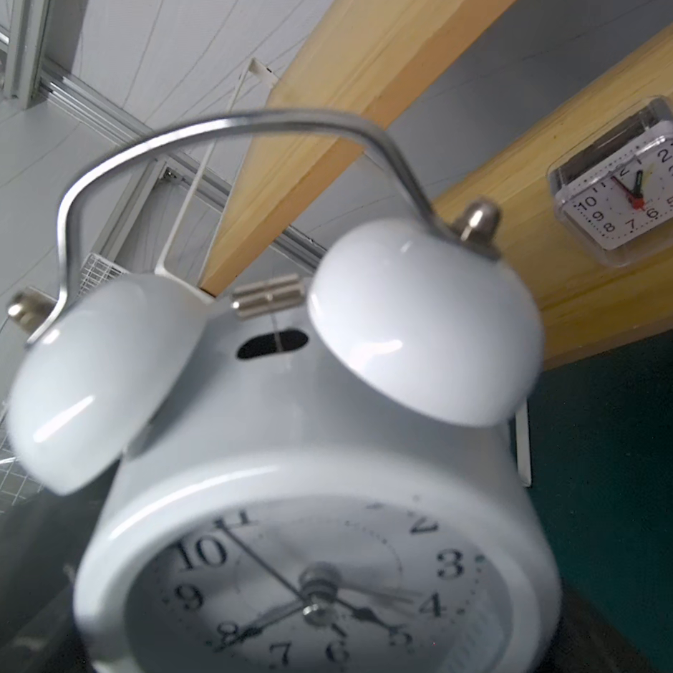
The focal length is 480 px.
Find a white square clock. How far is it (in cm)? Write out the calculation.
Position in the image: (638, 192)
Edges: (597, 137), (667, 245)
Span in pixels = sqrt((667 - 597)**2 + (245 - 137)**2) = 129 px
Actual span ~ 6.3 cm
Distance from the camera = focal length * actual span / span in pixels = 480 * 6.3 / 129 = 23.4 cm
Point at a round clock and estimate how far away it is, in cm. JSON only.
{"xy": [327, 484], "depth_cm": 6.5}
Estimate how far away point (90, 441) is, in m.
0.08
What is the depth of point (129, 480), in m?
0.07
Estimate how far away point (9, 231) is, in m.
0.59
